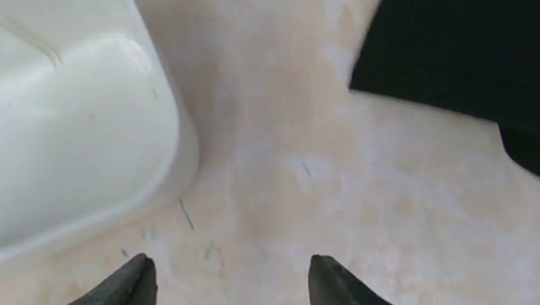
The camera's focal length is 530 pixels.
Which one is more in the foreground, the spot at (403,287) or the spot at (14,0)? The spot at (14,0)
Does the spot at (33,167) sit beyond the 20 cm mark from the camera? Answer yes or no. Yes
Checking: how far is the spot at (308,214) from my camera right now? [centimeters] ~27.0 cm
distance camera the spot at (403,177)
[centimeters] ~27.1 cm
